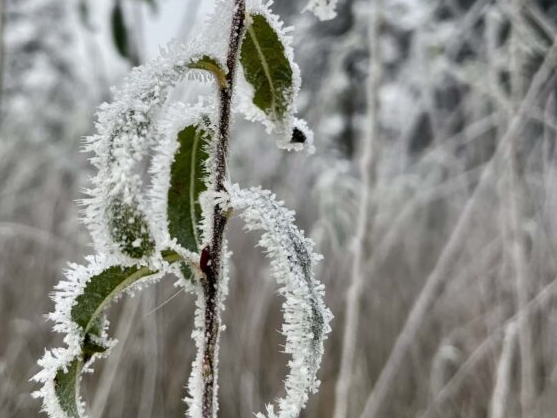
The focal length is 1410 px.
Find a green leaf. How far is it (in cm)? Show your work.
Pixel: (92, 329)
Endpoints: (61, 409), (119, 265)
Span in the image = sqrt((119 - 61)^2 + (409 - 265)^2) = 155 px
Real span: about 2.4 cm
Depth = focal length * real span / span in the image = 1410 * 2.4 / 155 = 21.8 cm
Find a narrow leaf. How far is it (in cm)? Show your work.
Pixel: (188, 185)
Endpoints: (183, 247), (193, 123)
Span in the image = sqrt((193 - 183)^2 + (247 - 123)^2) = 124 px
Real span: about 2.0 cm
Depth = focal length * real span / span in the image = 1410 * 2.0 / 124 = 22.7 cm
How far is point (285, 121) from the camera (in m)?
0.224
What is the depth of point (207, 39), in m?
0.224
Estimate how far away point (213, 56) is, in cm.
21.9
